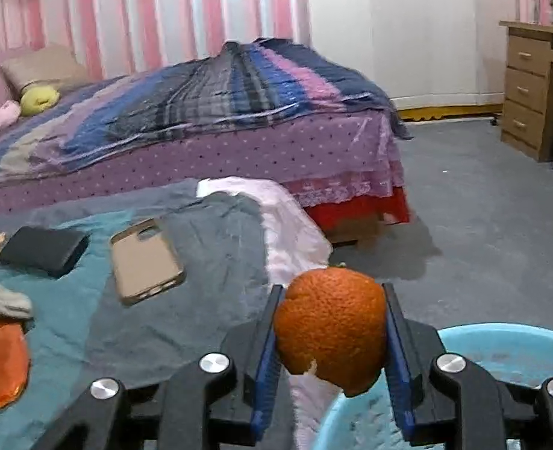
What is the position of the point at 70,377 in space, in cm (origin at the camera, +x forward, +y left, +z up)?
(27.8, 18.9, -13.8)

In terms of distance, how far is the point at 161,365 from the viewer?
28.3cm

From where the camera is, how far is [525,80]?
155.5 cm

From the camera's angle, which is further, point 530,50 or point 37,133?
point 530,50

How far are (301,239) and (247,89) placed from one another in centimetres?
65.4

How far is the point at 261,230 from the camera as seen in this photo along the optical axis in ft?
1.505

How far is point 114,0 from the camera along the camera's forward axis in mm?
2351

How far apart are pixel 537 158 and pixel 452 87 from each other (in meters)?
0.909

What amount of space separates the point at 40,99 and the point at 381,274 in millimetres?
1995

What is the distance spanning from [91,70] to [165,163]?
2.320 m

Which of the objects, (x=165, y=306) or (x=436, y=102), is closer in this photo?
(x=165, y=306)

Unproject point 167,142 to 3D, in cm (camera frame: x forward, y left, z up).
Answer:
(96.2, 30.1, 21.6)

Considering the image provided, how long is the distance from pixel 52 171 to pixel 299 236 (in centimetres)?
82.5

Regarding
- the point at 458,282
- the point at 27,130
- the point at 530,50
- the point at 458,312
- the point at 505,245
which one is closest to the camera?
the point at 458,312

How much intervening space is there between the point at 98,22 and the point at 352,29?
2013mm

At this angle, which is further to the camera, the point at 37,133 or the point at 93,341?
the point at 37,133

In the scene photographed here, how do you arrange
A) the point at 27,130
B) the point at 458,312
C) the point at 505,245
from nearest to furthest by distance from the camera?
the point at 458,312, the point at 505,245, the point at 27,130

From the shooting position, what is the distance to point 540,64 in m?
1.395

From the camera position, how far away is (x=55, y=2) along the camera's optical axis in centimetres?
226.9

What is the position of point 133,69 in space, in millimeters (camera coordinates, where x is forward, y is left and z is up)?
(2650, 1188, 1207)

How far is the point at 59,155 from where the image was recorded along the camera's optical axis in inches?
38.87

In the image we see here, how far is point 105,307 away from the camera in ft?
1.159

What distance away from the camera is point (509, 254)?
105.1 centimetres
